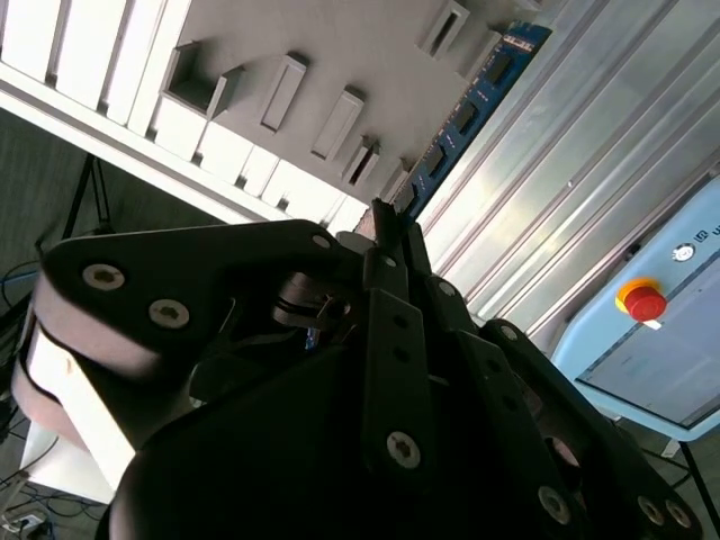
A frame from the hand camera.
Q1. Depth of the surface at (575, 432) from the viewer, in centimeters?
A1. Roughly 10.1 centimeters.

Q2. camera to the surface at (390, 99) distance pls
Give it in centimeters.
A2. Roughly 33.0 centimeters.

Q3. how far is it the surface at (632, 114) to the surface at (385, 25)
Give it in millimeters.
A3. Roughly 200 millimeters.

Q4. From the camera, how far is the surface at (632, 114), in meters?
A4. Roughly 0.337 meters.

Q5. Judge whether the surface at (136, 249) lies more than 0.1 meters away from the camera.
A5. No.

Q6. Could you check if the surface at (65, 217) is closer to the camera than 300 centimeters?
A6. Yes.

